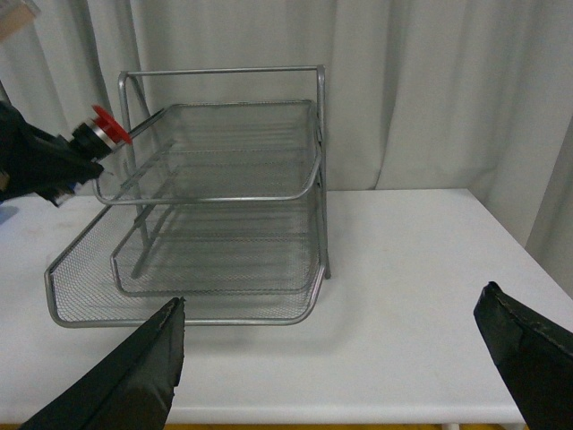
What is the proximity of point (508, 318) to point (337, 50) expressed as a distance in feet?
1.979

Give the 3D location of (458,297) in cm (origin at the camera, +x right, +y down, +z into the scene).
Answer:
(22.6, 10.3, 46.7)

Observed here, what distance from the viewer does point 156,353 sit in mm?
80

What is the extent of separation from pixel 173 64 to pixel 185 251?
12.76 inches

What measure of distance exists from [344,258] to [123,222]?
1.034 ft

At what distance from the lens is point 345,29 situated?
58.5 cm

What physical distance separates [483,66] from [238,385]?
62.5 cm

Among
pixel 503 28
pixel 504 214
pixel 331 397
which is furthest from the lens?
pixel 504 214

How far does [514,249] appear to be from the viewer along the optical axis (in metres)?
0.554

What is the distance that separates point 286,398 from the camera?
0.353m

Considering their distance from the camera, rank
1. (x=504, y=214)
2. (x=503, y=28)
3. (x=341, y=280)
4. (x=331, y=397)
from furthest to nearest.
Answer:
(x=504, y=214) → (x=503, y=28) → (x=341, y=280) → (x=331, y=397)

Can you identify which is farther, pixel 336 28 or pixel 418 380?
pixel 336 28

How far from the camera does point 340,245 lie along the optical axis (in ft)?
1.892

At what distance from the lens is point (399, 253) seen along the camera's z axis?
1.811ft

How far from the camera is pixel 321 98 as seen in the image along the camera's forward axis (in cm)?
45.5

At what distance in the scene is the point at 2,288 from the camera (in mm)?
509

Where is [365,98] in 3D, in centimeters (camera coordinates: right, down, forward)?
(14.3, -21.9, 64.6)

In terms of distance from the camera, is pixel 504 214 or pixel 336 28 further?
pixel 504 214

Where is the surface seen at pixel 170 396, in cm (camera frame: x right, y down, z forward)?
(-2.9, 4.4, 8.7)

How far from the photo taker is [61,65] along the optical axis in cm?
60.2

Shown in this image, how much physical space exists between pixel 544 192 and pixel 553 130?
0.115 meters

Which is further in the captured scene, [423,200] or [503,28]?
[423,200]

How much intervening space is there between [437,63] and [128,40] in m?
0.520
